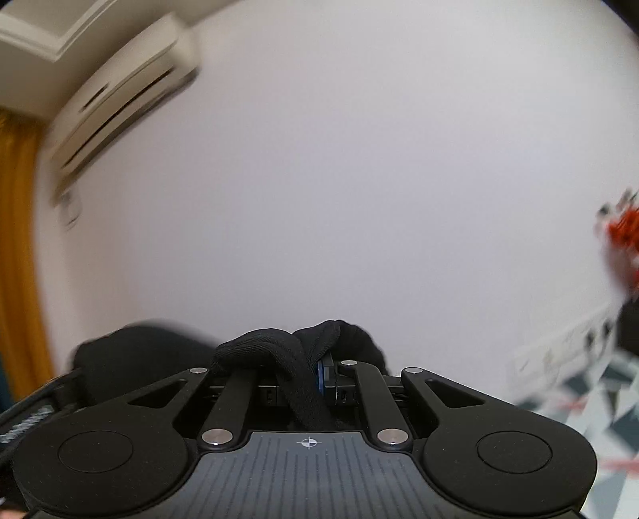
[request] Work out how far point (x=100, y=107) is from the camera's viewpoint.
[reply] Point (x=100, y=107) sits about 81.5 cm away.
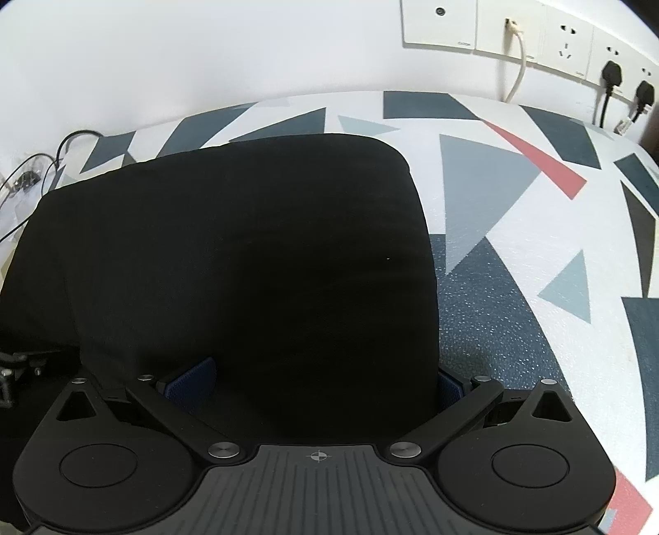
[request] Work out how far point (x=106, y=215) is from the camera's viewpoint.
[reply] Point (x=106, y=215) sits about 16.5 cm away.
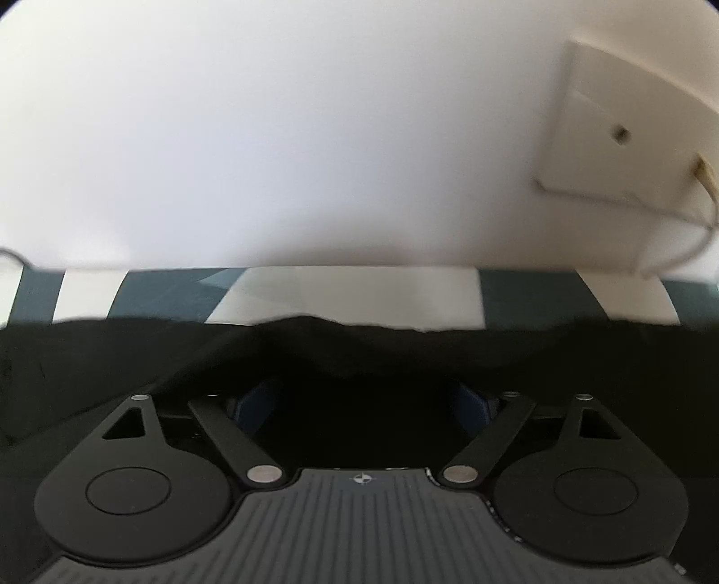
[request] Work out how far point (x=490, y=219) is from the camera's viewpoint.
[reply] Point (x=490, y=219) sits about 19.5 cm away.
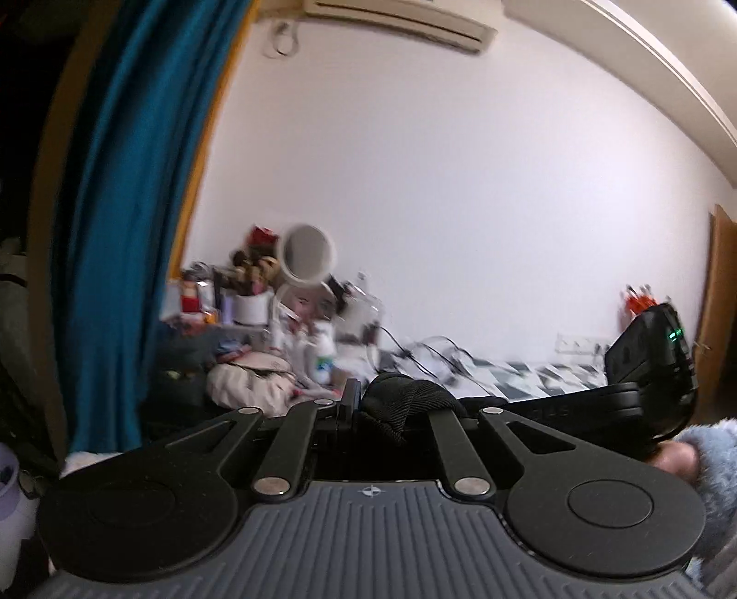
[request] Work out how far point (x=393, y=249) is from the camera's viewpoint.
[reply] Point (x=393, y=249) sits about 124.3 cm away.
